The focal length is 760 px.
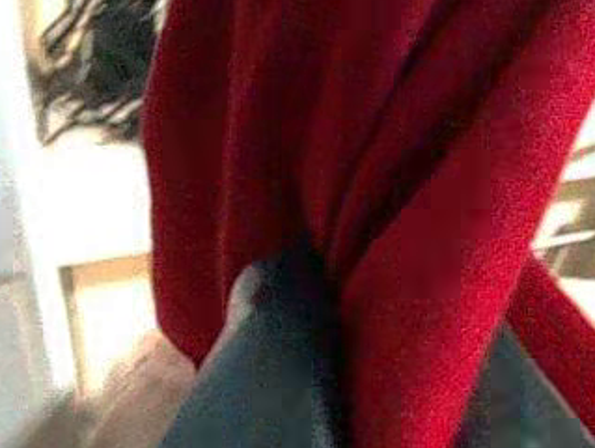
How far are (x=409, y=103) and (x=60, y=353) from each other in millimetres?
248

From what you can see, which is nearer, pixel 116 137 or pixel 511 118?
pixel 511 118

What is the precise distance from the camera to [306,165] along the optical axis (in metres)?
0.089

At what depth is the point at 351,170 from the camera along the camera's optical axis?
0.078 m

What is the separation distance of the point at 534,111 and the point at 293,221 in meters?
0.039

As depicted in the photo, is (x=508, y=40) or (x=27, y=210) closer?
(x=508, y=40)

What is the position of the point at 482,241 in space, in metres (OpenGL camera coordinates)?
(0.015, -0.002, -0.061)

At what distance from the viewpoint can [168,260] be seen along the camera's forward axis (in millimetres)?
133

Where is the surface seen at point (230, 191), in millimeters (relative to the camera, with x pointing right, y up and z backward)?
(-9, 4, -102)

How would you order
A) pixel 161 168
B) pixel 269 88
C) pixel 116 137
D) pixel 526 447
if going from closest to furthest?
pixel 526 447 < pixel 269 88 < pixel 161 168 < pixel 116 137

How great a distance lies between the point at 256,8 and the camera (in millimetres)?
98

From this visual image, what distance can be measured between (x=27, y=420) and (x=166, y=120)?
212 mm

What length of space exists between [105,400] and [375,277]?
266 millimetres

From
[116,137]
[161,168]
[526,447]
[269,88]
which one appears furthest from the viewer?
[116,137]

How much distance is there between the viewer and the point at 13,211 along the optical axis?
26.3 centimetres

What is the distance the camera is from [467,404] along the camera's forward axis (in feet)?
0.198

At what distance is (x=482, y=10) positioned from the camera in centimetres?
6.9

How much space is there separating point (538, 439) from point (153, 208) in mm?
87

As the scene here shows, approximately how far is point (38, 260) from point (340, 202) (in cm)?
21.7

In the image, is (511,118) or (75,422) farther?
(75,422)

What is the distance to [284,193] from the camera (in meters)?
0.095

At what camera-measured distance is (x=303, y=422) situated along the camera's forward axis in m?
0.058

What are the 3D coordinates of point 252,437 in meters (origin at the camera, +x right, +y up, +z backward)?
(-0.003, -0.016, -0.057)
